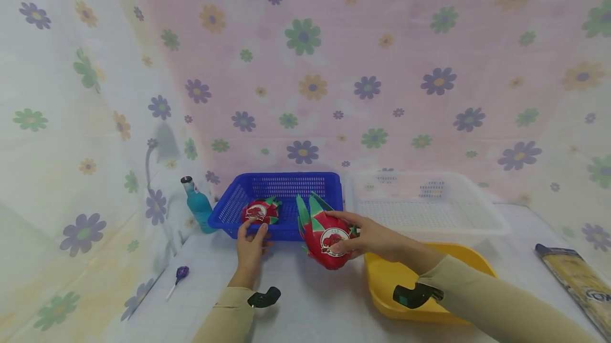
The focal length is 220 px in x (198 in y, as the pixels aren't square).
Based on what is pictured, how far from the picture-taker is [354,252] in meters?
0.444

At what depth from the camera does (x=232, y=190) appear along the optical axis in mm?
698

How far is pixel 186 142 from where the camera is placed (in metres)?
0.631

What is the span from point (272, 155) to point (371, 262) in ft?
1.416

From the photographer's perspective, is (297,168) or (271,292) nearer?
(271,292)

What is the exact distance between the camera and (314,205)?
0.496 m

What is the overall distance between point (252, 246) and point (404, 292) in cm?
30.5

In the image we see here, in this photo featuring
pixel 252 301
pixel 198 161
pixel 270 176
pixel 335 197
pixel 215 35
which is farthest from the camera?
pixel 270 176

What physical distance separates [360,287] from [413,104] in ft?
1.624

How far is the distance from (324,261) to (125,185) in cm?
40.3

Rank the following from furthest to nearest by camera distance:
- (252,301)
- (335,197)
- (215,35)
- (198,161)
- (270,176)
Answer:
(270,176), (198,161), (335,197), (215,35), (252,301)

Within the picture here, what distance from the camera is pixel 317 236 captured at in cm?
41.7

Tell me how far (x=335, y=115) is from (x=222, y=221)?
0.444m

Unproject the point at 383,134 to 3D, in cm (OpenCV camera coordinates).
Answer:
(23.2, -11.5, 62.5)

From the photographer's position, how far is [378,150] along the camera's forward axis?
660mm

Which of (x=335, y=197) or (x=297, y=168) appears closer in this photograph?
(x=335, y=197)

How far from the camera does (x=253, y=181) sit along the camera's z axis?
0.776 meters

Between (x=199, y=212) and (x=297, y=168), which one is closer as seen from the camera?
(x=199, y=212)

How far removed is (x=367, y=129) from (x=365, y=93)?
0.366 ft

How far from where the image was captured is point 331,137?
0.647 m

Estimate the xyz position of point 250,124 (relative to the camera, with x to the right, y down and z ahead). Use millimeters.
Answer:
(-144, -151, 648)

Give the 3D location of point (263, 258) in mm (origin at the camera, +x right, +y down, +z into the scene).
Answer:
(-95, 251, 583)

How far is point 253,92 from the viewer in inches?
22.81
